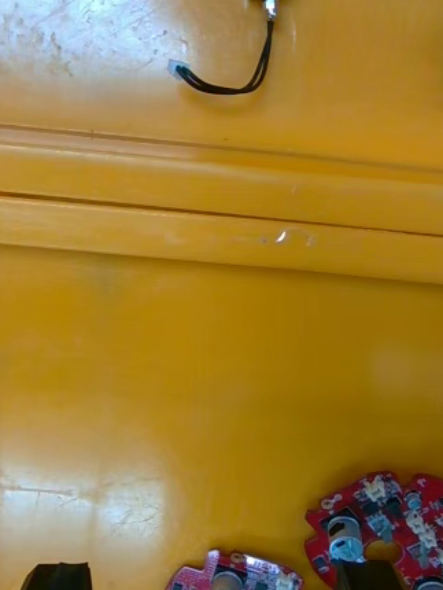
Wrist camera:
What distance separates point 187,544 from the camera? 277 mm
Which of point 266,279 and point 331,260 is the camera farther from? point 266,279
Tell me if point 14,465 is farther away than point 59,61. yep
Point 342,364 is how far from the camera? 251 mm
distance from camera to point 98,139? 225 mm
